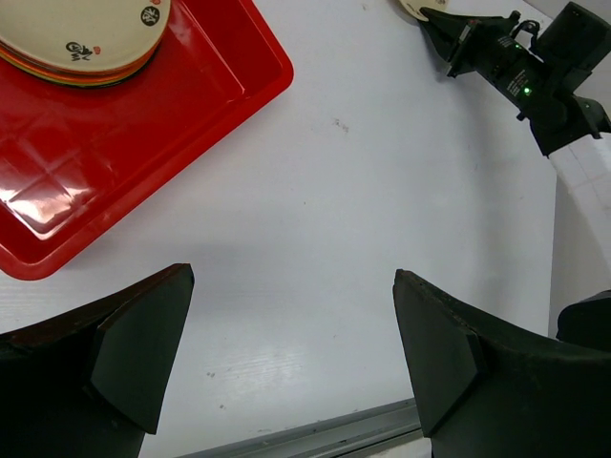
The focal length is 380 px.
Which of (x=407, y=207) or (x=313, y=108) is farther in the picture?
(x=407, y=207)

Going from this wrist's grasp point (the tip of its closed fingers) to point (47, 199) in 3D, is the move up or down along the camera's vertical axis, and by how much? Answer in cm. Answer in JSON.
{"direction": "up", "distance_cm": 4.5}

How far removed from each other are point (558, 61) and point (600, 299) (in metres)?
0.281

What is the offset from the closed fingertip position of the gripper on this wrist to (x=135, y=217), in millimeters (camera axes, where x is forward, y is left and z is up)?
(214, 160, 32)

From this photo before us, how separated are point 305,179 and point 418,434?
0.433 meters

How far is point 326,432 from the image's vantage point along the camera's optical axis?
19.30 inches

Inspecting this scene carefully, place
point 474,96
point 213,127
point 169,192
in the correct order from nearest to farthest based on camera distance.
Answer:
point 213,127, point 169,192, point 474,96

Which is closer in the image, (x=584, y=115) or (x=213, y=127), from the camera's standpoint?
(x=213, y=127)

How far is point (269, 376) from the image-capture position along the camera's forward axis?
444 millimetres

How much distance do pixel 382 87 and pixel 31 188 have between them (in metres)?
0.429

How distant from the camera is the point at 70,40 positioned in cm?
29.2

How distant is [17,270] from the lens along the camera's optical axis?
25.5 centimetres

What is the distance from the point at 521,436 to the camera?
6.5 centimetres

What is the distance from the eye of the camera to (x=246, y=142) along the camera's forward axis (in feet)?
1.379

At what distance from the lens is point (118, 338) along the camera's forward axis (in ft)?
0.307

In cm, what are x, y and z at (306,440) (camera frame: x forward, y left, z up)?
(47.6, -0.2, -26.6)

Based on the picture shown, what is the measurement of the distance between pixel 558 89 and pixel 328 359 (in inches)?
17.23

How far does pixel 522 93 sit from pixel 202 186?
0.412 m

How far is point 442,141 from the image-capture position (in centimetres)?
58.6

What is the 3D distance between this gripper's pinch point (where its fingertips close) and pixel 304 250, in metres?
0.313

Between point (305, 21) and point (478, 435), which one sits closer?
point (478, 435)

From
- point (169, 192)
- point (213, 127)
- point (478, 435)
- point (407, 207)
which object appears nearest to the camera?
point (478, 435)

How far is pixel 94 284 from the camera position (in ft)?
1.138

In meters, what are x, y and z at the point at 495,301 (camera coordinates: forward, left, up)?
(0.673, -0.344, -0.125)

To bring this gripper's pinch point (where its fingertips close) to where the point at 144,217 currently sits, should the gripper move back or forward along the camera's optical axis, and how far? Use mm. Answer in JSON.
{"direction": "forward", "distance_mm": 219}

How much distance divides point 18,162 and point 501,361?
37.8cm

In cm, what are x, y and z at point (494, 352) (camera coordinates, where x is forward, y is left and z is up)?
(7.2, -3.6, -2.3)
